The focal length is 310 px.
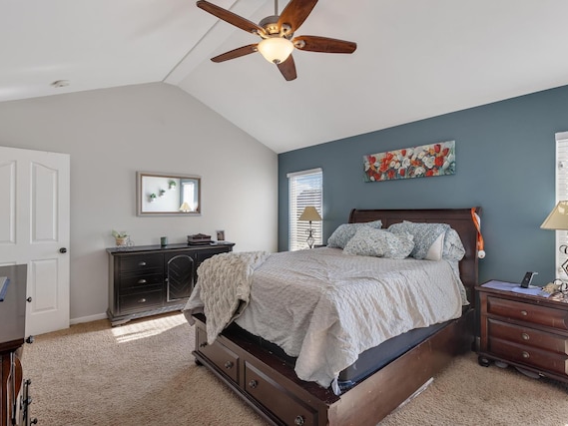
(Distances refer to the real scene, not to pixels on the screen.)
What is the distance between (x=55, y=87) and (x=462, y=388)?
4773 millimetres

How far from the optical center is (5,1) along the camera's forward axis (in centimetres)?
168

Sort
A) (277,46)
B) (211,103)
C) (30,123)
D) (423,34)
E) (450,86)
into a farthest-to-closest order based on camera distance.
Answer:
(211,103) > (30,123) > (450,86) > (423,34) > (277,46)

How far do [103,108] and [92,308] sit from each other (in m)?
2.54

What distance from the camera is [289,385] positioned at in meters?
1.79

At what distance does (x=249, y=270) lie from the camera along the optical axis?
7.62ft

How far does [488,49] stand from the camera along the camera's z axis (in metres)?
2.52

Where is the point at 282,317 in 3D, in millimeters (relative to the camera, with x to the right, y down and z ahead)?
(-10, 658, 1959)

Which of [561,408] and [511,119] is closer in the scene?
[561,408]

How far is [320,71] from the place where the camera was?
11.1 ft

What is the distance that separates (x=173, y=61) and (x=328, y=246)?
9.57 feet

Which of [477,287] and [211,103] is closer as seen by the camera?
[477,287]

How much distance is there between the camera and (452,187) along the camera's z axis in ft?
11.1

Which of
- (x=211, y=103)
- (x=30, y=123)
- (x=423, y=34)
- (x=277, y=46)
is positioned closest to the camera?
(x=277, y=46)

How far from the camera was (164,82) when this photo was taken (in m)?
4.48

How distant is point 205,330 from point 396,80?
9.97ft

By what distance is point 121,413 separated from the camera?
218 cm

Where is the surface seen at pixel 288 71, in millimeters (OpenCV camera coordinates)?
(44, -1158, 2549)

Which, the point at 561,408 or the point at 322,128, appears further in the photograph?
the point at 322,128

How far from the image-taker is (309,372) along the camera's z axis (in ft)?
5.45

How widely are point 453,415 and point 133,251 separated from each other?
3.58 meters

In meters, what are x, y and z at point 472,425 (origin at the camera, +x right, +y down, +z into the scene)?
(1.22, 1.37, 1.97)

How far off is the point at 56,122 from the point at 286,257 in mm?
3181
